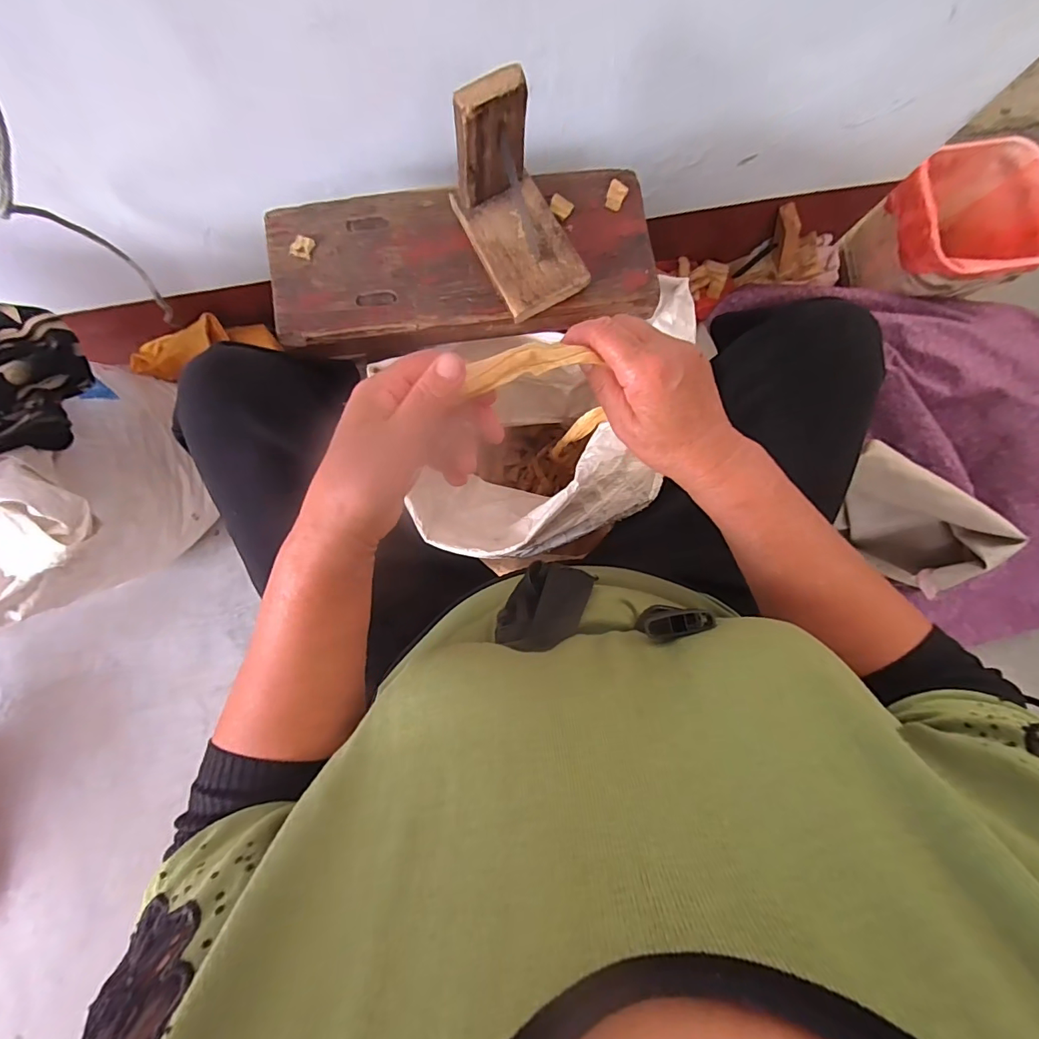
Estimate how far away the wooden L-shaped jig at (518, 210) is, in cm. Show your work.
Endpoints: (469, 84), (544, 311)
Actual span ~ 19.4 cm
Apparent span = sqrt((544 - 469)**2 + (311 - 84)**2) = 239 px
Focal length ~ 480 px
Depth = focal length * actual span / apparent span = 480 * 19.4 / 239 = 39.0 cm
